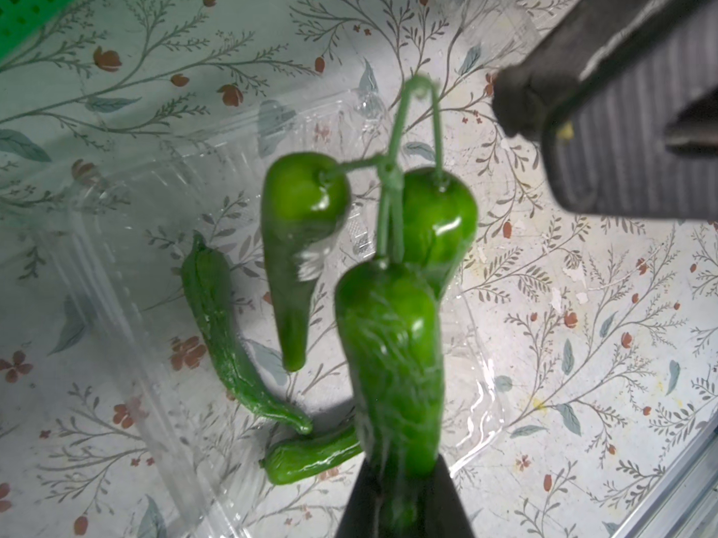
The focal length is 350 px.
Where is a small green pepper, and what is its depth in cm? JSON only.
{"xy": [206, 284], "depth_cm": 16.2}
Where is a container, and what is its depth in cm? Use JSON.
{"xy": [120, 241], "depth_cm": 16.9}
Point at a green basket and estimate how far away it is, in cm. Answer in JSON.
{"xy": [0, 13], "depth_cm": 13.7}
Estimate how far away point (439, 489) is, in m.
0.078
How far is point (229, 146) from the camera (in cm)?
18.5
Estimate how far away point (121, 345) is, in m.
0.169
